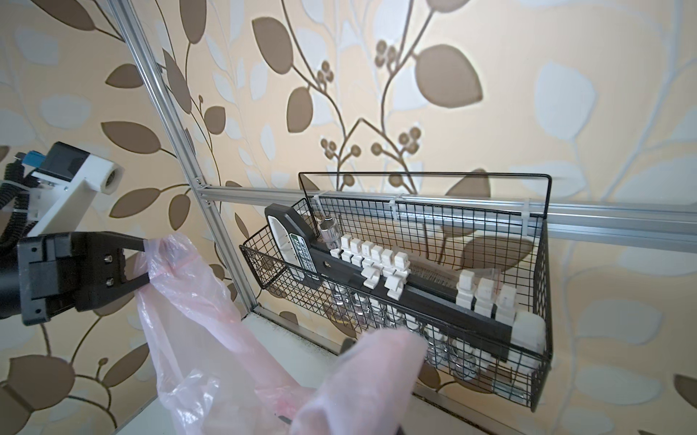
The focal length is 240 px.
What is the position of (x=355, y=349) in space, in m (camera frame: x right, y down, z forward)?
(0.000, 0.044, 0.083)

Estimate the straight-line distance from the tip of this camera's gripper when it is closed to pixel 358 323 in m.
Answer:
0.235

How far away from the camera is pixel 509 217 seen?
28.4cm

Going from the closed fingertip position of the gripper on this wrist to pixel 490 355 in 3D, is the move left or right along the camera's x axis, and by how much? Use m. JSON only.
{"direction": "right", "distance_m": 0.112}

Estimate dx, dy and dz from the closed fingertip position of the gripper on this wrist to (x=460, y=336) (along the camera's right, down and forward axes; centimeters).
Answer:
(9.2, 5.2, 11.8)

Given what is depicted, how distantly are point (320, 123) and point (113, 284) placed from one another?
323 millimetres

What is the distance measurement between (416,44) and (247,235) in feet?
2.115

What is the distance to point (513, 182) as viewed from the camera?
0.295m

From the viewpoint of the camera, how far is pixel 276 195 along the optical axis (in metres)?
0.519

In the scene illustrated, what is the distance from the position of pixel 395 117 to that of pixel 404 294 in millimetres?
227

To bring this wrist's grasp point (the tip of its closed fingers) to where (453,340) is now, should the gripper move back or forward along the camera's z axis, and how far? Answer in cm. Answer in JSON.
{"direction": "forward", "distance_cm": 12.8}

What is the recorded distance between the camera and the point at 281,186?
54.2 centimetres

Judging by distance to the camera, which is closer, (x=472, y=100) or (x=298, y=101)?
(x=472, y=100)

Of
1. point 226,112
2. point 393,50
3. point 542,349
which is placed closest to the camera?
point 542,349

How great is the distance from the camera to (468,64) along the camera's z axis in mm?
274

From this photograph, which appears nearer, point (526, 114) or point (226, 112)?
point (526, 114)

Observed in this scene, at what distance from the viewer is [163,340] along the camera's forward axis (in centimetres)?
22.5

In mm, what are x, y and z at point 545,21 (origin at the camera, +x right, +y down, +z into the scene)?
(178, -168, 230)

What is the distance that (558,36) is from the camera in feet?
0.751

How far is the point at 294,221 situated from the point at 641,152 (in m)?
0.359

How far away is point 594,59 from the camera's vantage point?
22.3 cm

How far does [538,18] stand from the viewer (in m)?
0.231

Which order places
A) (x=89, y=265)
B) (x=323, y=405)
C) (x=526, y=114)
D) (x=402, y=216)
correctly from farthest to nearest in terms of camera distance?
(x=402, y=216) → (x=526, y=114) → (x=89, y=265) → (x=323, y=405)

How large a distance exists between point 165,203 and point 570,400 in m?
0.965

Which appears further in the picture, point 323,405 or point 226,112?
point 226,112

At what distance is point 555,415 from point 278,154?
25.72 inches

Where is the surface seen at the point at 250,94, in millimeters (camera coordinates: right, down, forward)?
(-208, -217, 481)
